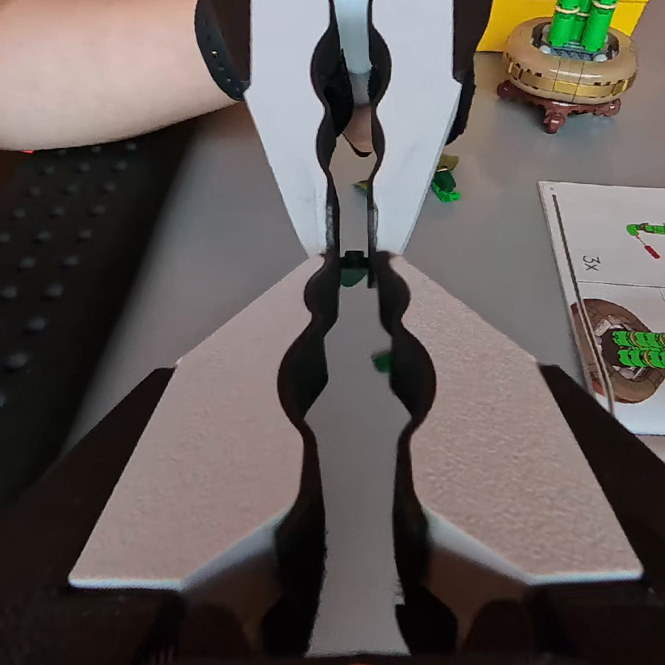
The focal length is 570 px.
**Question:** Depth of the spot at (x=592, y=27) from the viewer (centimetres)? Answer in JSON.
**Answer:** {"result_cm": 38.5}

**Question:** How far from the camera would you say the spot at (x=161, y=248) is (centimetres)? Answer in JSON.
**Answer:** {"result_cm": 34.6}

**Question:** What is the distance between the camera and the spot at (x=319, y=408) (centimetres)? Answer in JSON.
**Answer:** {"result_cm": 27.4}

